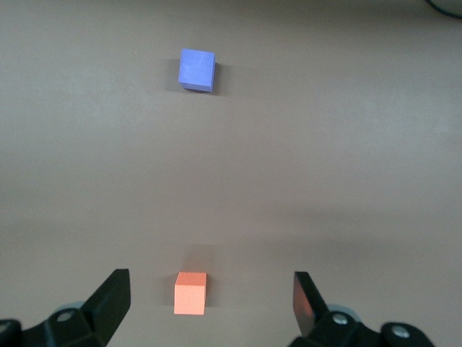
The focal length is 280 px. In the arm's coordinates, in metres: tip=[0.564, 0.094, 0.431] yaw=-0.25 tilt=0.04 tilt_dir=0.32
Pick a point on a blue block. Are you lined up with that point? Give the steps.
Blue block: at (196, 63)
Where the gripper would land: (219, 183)
Error right in the image ≈ -0.038 m
Error up in the image ≈ 0.228 m
Image right, in the arm's axes = (cos(yaw), sin(yaw)) = (cos(-0.25), sin(-0.25)) = (0.969, -0.247)
Image up, in the arm's axes = (-sin(yaw), cos(yaw)) = (0.247, 0.969)
Move = error right * image right + error up * image up = -0.038 * (0.969, -0.247) + 0.228 * (0.247, 0.969) = (0.019, 0.230) m
Goal = tip + move = (0.564, 0.094) + (0.019, 0.230) = (0.583, 0.324) m
Length of the move = sqrt(0.019^2 + 0.230^2) = 0.231 m
Lined up (within 0.02 m)? 0.231 >= 0.02, so no
